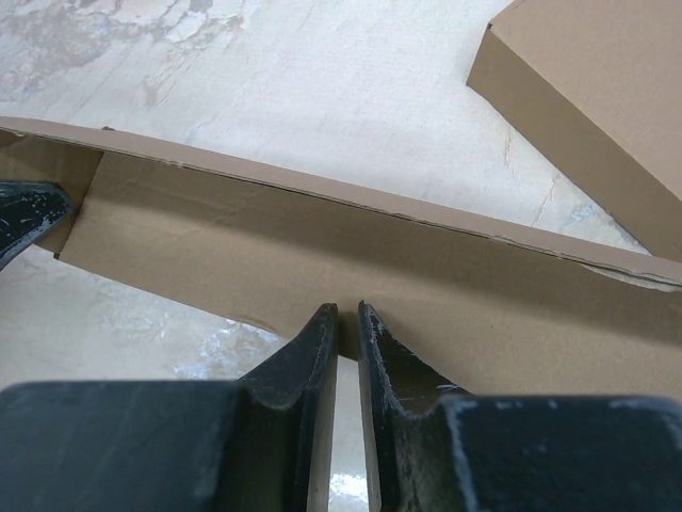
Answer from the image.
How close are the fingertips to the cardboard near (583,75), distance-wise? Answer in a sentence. The cardboard near (583,75) is located 25.6 centimeters from the end effector's fingertips.
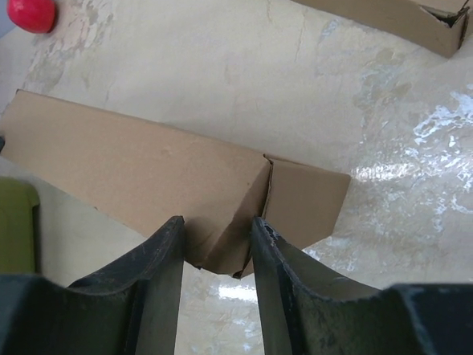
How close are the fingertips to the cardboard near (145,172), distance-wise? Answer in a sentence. The cardboard near (145,172) is located 6.0 centimeters from the end effector's fingertips.
